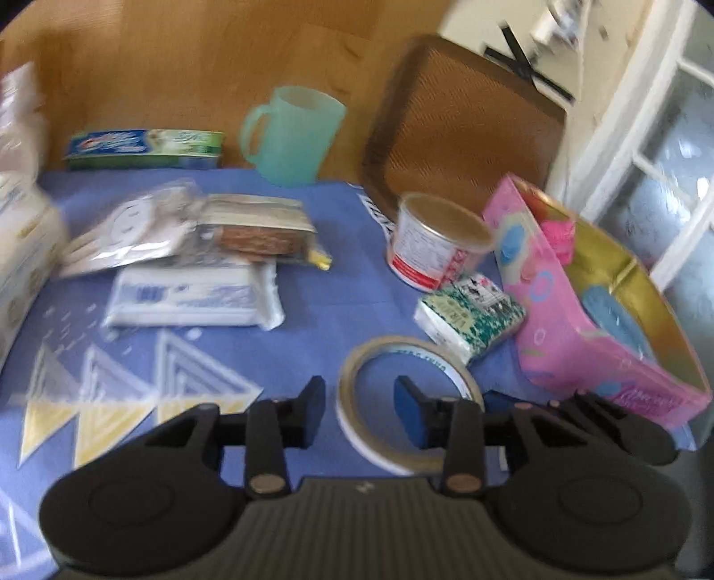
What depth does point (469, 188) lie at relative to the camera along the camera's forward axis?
1.571 feet

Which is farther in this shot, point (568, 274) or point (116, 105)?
point (568, 274)

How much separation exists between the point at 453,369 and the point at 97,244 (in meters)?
0.235

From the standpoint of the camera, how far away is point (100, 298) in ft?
0.516

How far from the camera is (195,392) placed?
146 millimetres

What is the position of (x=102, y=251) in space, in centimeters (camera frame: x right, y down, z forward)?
(-16.0, -3.4, 15.3)

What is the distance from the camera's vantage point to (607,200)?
1.760 feet

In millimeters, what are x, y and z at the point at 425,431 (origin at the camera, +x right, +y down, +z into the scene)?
(18, 39, 97)

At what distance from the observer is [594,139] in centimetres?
50.0

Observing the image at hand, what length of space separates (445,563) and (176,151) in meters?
0.388

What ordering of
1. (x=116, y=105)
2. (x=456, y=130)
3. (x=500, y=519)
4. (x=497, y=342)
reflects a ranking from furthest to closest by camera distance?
1. (x=456, y=130)
2. (x=116, y=105)
3. (x=497, y=342)
4. (x=500, y=519)

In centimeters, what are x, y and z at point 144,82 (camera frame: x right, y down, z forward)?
(-26.8, -27.2, 26.3)

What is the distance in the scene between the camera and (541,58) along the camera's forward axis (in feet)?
1.205

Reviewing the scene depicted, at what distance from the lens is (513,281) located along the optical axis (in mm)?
298

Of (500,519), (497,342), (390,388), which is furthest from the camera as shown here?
(497,342)

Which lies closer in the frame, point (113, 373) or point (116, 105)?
point (113, 373)

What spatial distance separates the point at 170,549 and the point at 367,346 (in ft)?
0.519

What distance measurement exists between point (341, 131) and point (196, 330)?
0.346 metres

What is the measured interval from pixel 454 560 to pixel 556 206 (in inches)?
19.52

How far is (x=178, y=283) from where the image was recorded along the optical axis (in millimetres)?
168

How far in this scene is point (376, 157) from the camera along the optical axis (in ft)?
1.363

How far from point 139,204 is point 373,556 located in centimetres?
22.0
